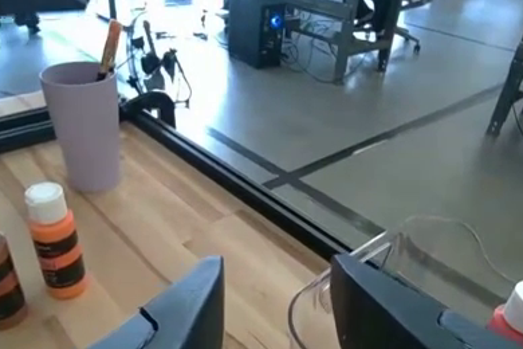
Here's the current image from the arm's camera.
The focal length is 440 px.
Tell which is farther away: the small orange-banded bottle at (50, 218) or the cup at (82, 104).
As for the small orange-banded bottle at (50, 218) and the cup at (82, 104), the farther away is the cup.
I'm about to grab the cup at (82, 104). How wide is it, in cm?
The breadth of the cup at (82, 104) is about 6.8 cm.
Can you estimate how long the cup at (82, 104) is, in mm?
End to end, the cup at (82, 104) spans about 145 mm.
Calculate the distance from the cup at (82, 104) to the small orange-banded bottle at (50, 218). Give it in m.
Measured in 3D, the distance from the cup at (82, 104) to the small orange-banded bottle at (50, 218) is 0.161 m.
